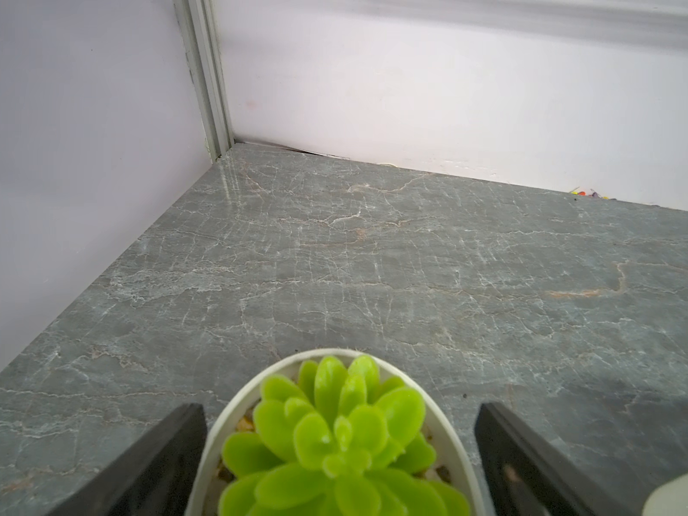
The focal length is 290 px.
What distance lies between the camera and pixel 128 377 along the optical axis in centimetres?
19.5

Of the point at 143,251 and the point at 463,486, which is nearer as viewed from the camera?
the point at 463,486

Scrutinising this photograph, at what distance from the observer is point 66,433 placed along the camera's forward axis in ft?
0.557

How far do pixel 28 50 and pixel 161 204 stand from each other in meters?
0.166

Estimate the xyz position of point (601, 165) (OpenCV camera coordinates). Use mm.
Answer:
(347, -117, 400)

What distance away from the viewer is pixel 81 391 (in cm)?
18.7

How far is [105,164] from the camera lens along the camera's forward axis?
272 millimetres

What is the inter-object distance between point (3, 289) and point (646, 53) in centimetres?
64.0

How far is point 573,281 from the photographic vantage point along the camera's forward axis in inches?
11.40

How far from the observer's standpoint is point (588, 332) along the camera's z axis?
24.9cm

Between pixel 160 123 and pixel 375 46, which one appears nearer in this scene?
pixel 160 123

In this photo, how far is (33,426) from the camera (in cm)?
17.1

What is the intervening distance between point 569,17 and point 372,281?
1.129 feet

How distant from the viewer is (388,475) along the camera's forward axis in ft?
0.238

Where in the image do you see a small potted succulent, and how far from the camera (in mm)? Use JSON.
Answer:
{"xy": [334, 441], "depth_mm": 74}

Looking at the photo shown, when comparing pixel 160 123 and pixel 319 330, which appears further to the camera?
pixel 160 123

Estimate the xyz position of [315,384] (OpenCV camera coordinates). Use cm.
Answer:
(-0.9, 3.7, 9.2)

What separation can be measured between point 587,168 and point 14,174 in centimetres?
61.1
